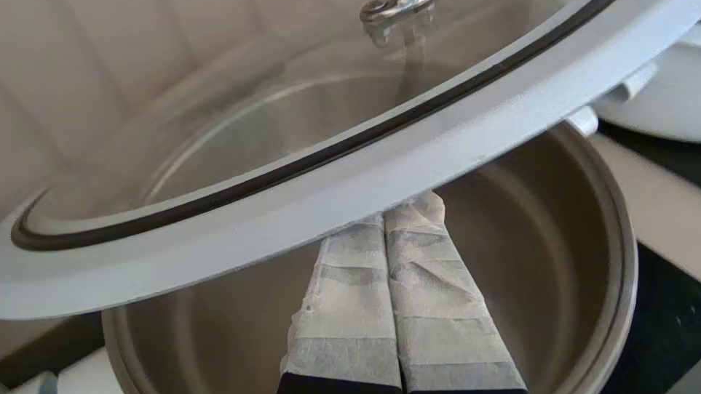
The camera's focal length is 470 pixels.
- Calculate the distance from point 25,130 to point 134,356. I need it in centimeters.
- They're about 24.7 cm apart.
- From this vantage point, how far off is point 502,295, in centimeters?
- Depth: 36.2 cm.
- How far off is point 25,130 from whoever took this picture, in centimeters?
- 38.7 cm.
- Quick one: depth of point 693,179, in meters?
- It's 0.404 m away.
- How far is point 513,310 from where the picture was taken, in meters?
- Approximately 0.352 m.
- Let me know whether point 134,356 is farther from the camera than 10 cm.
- Yes.
